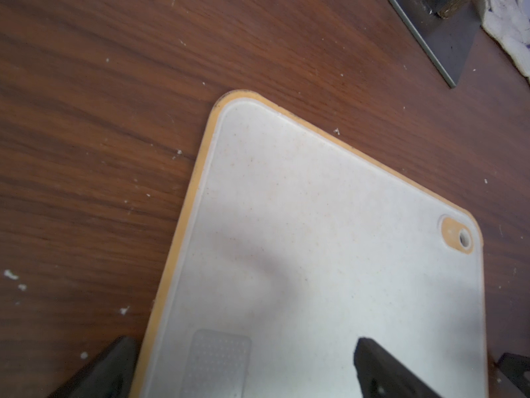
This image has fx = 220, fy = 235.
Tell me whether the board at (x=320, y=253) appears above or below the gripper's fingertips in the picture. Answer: In the picture, the board at (x=320, y=253) is above the gripper's fingertips.
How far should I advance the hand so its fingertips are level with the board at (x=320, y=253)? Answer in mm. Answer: I'd say 48 millimeters.
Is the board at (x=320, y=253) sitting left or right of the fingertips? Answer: Right, as far as I can tell.
